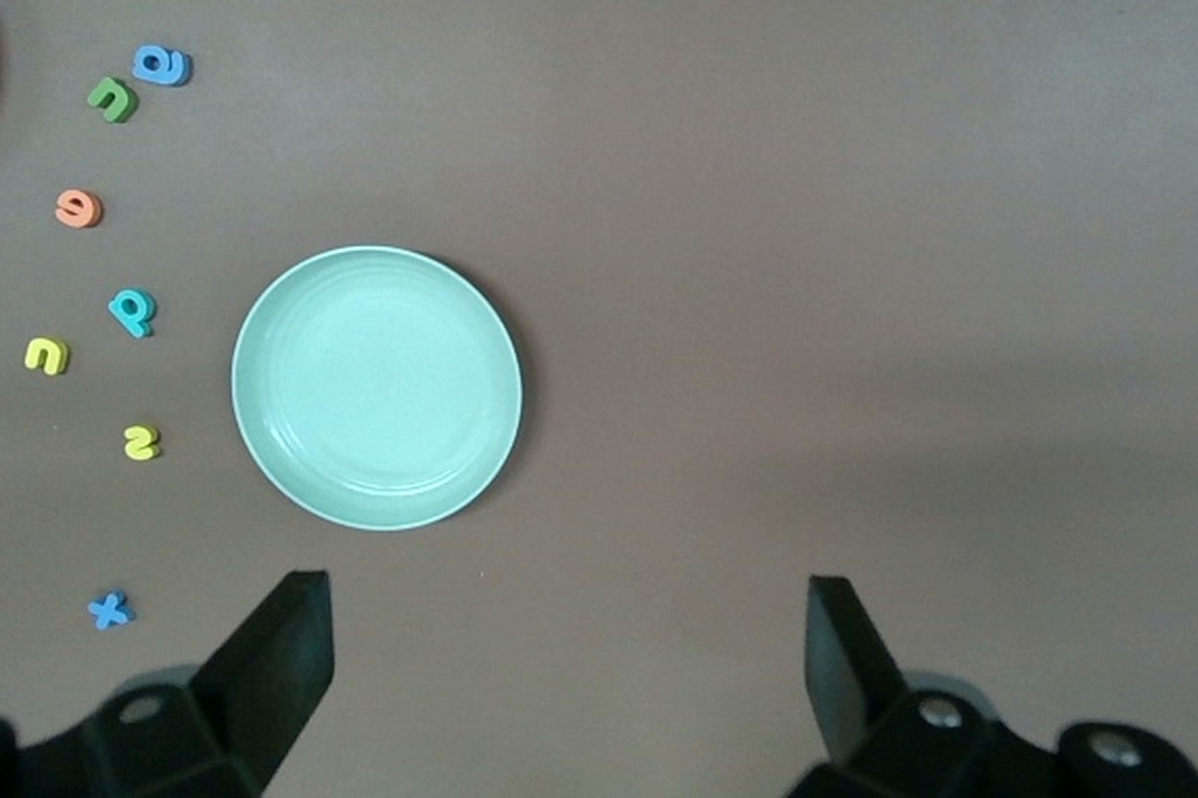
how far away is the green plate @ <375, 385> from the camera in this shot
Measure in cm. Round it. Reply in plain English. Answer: Depth: 57 centimetres.
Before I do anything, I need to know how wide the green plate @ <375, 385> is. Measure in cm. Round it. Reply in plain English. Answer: Something like 20 centimetres.
